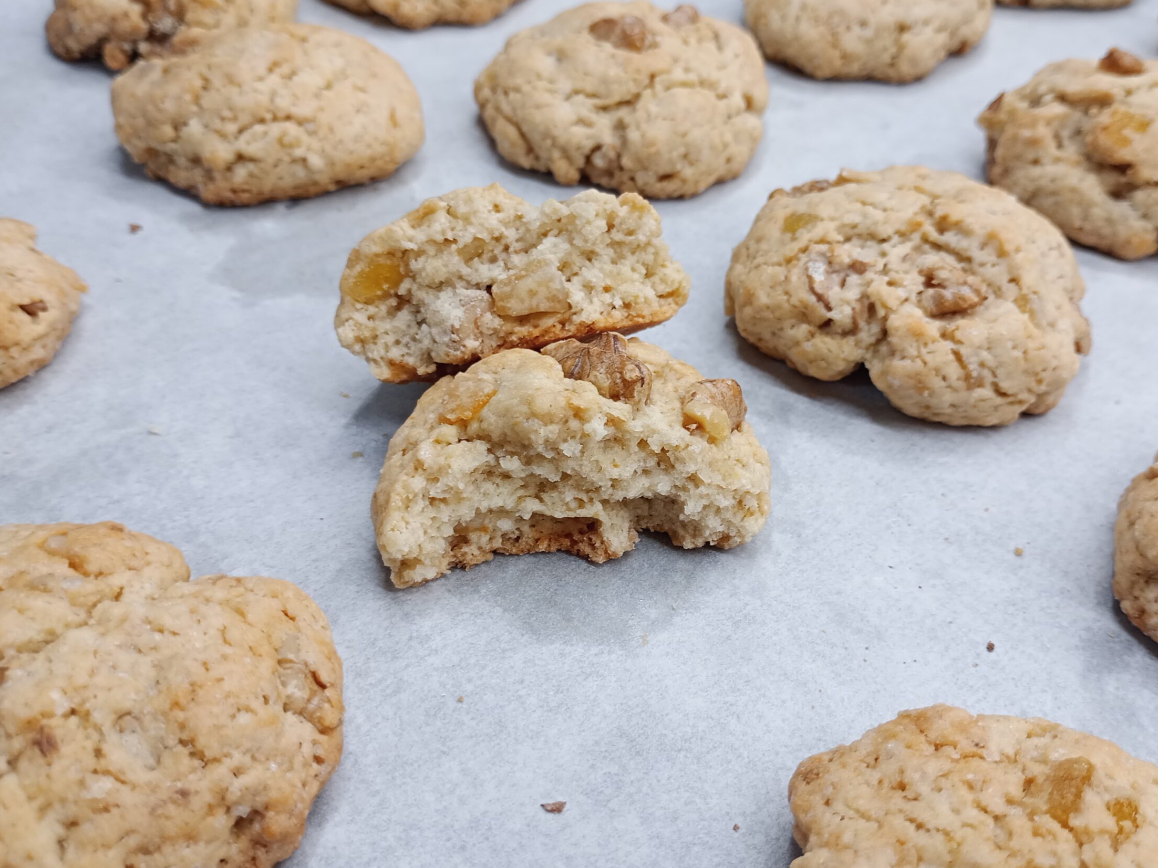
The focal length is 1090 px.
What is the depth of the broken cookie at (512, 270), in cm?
18.7
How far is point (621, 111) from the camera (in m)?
0.24
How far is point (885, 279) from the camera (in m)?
0.19
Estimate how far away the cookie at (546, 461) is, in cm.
16.5
